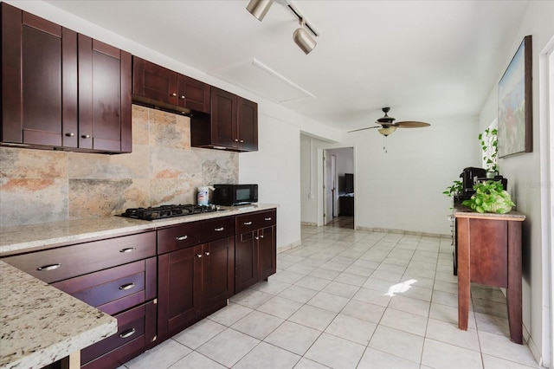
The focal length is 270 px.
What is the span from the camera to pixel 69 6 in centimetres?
205

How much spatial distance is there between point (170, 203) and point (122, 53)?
1.45 metres

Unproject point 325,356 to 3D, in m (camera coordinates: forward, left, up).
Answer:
(1.96, -0.36, -1.25)

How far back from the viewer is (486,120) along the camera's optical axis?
14.8 feet

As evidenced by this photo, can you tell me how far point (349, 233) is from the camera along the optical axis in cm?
637

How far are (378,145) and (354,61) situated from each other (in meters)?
3.95

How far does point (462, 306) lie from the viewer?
2.28 m

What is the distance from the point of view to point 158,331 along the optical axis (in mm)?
2025

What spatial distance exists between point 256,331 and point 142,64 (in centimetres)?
247

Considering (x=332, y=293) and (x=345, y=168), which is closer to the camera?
(x=332, y=293)

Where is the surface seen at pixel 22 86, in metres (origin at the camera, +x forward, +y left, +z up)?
(1.66, 1.57, 0.61)

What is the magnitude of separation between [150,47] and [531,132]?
3.34 m

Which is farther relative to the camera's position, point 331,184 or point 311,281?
point 331,184

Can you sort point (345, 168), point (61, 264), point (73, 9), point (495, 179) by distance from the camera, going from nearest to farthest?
point (61, 264) → point (73, 9) → point (495, 179) → point (345, 168)

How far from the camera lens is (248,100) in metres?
3.75

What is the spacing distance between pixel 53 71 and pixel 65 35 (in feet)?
0.90

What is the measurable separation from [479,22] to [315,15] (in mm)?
1394

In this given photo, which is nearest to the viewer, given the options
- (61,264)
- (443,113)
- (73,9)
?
(61,264)

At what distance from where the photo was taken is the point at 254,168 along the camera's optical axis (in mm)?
4027

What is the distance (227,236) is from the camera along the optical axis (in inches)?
105

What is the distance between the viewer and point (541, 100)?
181 cm

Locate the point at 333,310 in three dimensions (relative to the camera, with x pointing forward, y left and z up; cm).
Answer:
(263, -56, -123)

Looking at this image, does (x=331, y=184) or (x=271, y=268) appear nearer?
(x=271, y=268)
